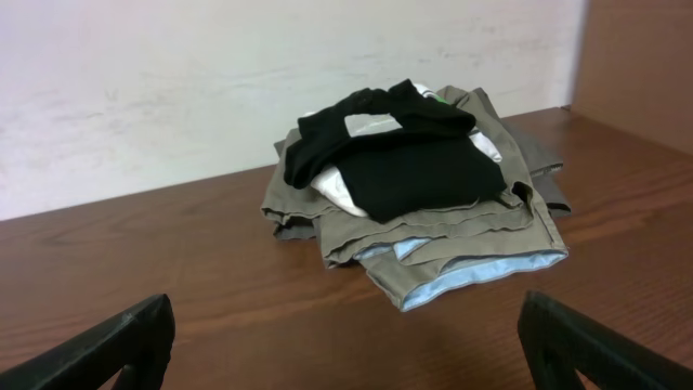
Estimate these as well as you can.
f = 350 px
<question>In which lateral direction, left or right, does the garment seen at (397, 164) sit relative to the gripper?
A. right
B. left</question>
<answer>A. right</answer>
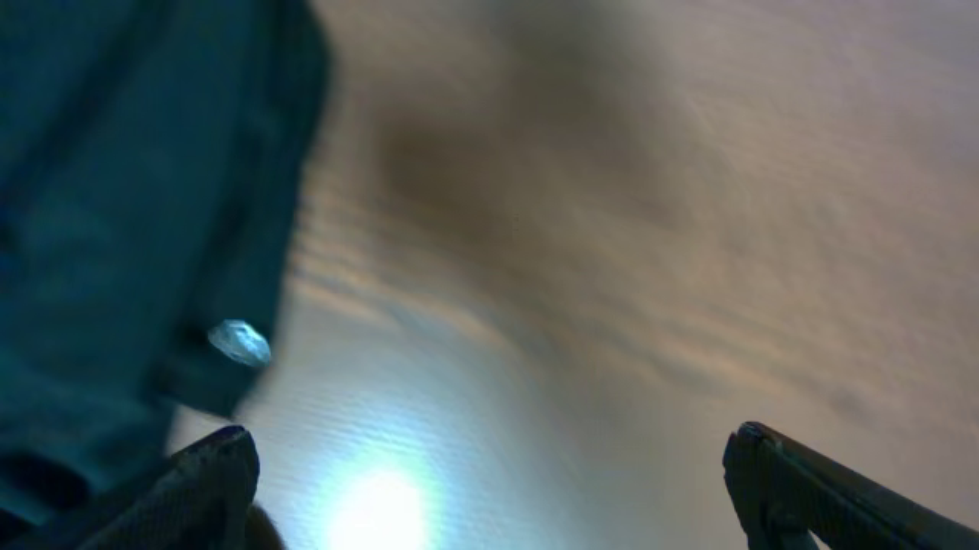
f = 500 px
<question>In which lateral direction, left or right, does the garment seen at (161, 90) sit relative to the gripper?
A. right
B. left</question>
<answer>B. left</answer>
